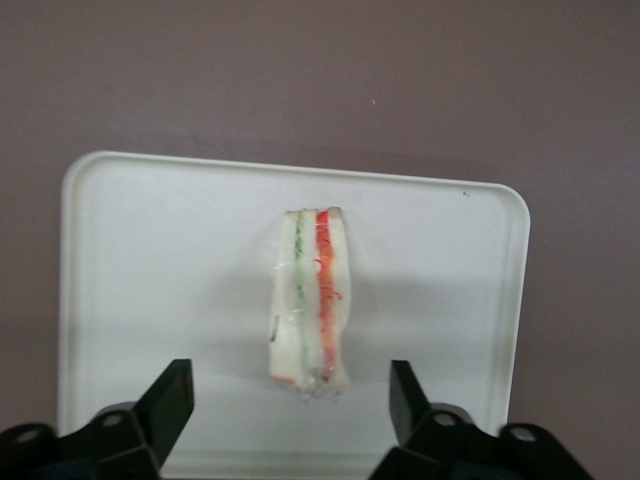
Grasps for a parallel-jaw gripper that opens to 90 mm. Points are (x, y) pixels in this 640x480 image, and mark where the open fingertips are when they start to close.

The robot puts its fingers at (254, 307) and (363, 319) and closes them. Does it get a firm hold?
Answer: Yes

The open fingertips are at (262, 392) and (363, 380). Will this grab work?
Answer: No

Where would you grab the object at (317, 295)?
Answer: [[259, 306], [361, 302]]

